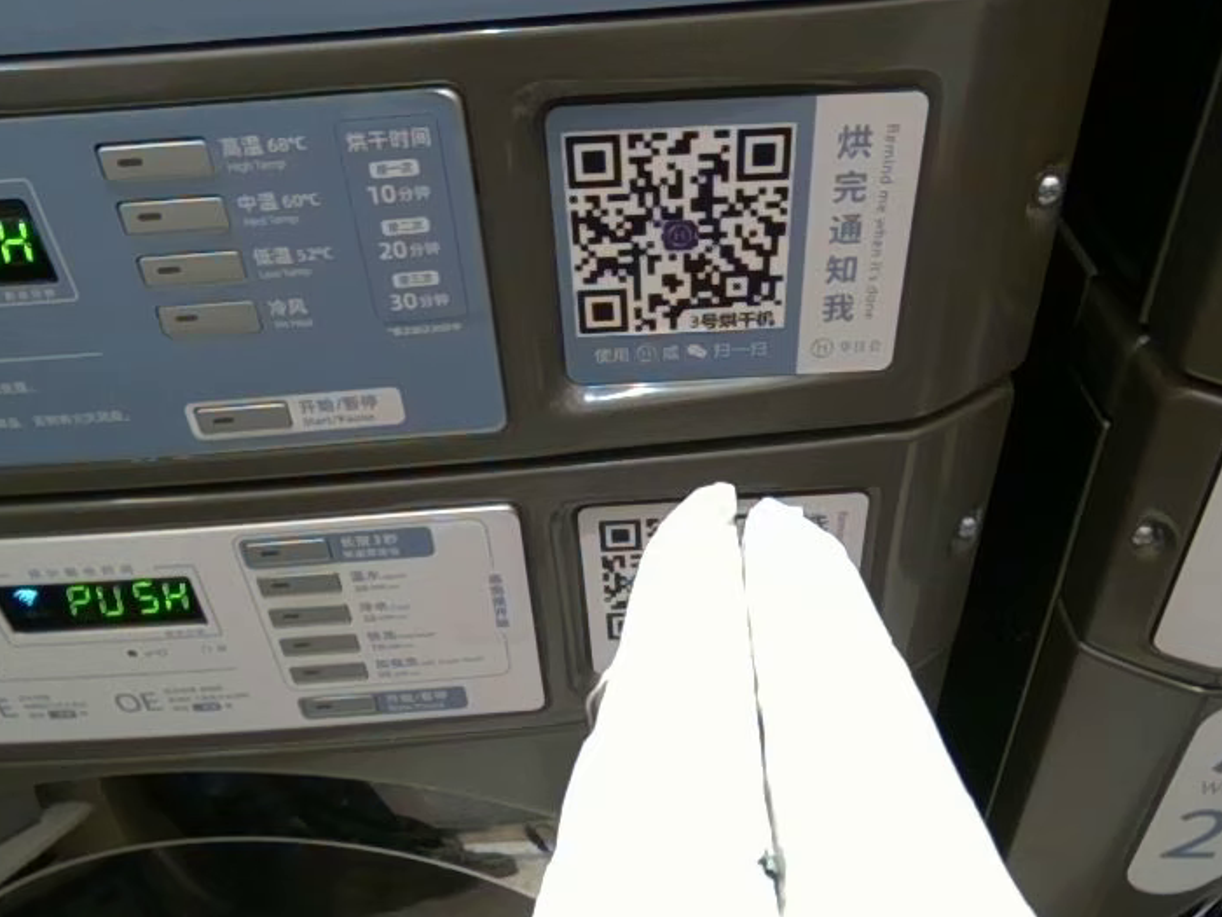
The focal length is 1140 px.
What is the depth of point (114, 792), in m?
0.503
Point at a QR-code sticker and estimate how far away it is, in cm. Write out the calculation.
Pixel: (676, 191)
Edges: (568, 234), (789, 225)
Apparent size = sqrt((789 - 568)^2 + (234 - 225)^2) = 221 px
Actual size: about 6.1 cm
Depth = focal length * actual size / apparent size = 1140 * 6.1 / 221 = 31.5 cm
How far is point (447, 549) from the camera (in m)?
0.382
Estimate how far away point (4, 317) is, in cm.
31.1
